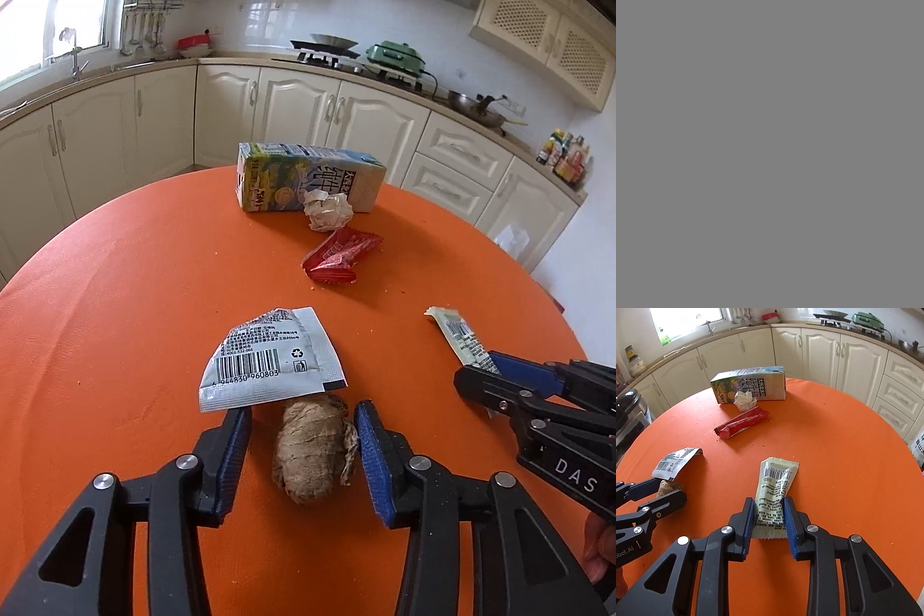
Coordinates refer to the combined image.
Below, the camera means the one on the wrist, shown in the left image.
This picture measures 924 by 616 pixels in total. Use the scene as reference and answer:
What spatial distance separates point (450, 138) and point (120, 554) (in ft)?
4.934

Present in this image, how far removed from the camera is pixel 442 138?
1.116 m

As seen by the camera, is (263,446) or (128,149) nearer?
(263,446)

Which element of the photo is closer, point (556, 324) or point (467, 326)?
point (467, 326)

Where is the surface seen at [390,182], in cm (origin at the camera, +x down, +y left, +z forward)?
(-62.9, -40.4, 137.4)

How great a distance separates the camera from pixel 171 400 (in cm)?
14.5

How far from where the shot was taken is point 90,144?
94.2 centimetres

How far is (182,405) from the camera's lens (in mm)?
144

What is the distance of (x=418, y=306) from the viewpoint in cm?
23.0

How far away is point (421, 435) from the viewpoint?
0.517 ft

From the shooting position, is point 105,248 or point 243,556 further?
point 105,248

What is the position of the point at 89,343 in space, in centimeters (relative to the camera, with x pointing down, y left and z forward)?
(1.9, 13.7, 15.5)

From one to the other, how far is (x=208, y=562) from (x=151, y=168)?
1.784 metres

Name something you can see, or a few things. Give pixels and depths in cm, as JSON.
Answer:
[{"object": "brown paper wad", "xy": [309, 450], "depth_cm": 11.0}, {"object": "orange table", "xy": [65, 332], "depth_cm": 15.5}]

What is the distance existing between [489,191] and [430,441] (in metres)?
1.436

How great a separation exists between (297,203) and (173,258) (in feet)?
0.435

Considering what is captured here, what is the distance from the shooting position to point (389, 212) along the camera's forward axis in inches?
12.88

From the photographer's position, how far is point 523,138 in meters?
1.304
